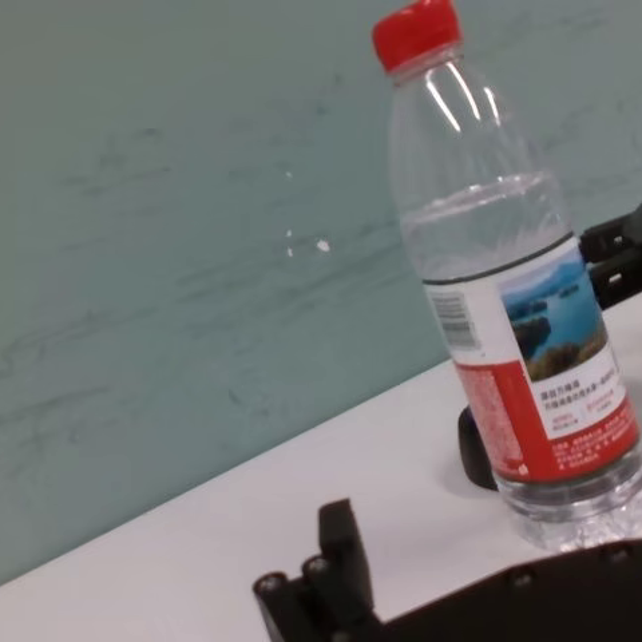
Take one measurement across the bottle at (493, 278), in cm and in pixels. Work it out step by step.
Actual size: about 5.9 cm
Edges: (430, 300), (578, 249)
Size in the image = sqrt((578 - 430)^2 + (300 - 249)^2) = 157 px
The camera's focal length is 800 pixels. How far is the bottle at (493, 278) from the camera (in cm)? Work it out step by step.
Distance from the camera = focal length * actual size / size in the image = 800 * 5.9 / 157 = 30.1 cm
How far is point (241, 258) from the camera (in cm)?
58.0
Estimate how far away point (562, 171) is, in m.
0.672
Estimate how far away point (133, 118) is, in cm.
54.4
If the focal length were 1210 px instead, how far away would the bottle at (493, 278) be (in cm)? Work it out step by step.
Distance from the camera = focal length * actual size / size in the image = 1210 * 5.9 / 157 = 45.5 cm
